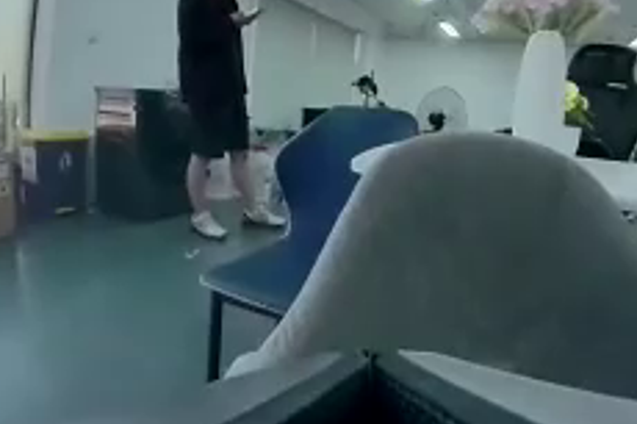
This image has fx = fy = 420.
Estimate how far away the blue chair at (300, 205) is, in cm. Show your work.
Physical size ≈ 73.3 cm
Opposite edges: (208, 333), (373, 107)
Size in the image = √((373 - 208)² + (333 - 107)²) = 280 px
Depth = focal length × physical size / size in the image = 420 × 73.3 / 280 = 110.0 cm
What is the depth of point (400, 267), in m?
0.361
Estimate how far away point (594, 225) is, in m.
0.389
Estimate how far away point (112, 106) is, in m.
2.489
